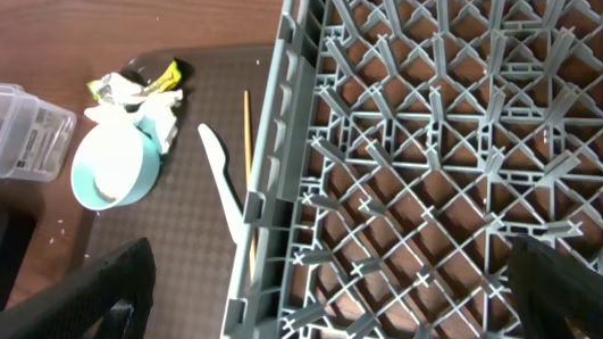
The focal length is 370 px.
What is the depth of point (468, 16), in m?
0.42
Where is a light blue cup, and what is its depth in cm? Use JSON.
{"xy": [116, 150], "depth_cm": 51.5}
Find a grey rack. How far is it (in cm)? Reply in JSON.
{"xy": [475, 143], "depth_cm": 37.9}
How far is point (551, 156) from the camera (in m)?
0.35
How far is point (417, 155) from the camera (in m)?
0.40
